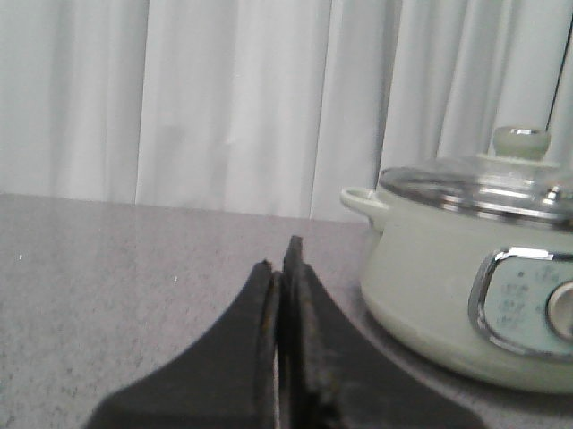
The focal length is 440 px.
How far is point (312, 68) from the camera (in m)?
0.739
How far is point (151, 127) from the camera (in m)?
0.756
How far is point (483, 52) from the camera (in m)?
0.751
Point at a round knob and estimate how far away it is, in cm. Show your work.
Pixel: (560, 304)
Opposite edges: (560, 286), (560, 336)
Span in pixels = 336 - 286 = 50 px
Physical span ≈ 3.4 cm
Distance = focal length · physical span / span in pixels = 440 · 3.4 / 50 = 29.9 cm
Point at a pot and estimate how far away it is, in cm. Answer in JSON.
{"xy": [466, 279], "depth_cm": 31.9}
